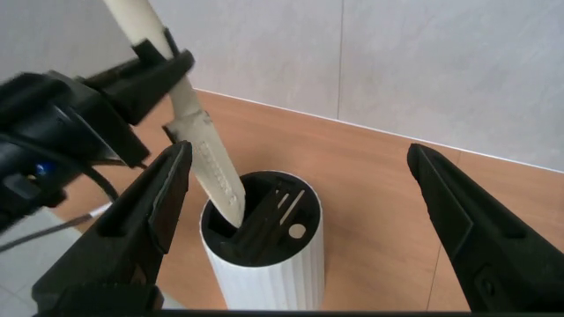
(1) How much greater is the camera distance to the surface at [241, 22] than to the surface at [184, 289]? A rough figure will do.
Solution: 29 cm
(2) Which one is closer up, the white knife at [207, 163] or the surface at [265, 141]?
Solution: the white knife at [207, 163]
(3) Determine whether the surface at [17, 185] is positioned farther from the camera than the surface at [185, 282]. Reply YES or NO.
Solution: NO
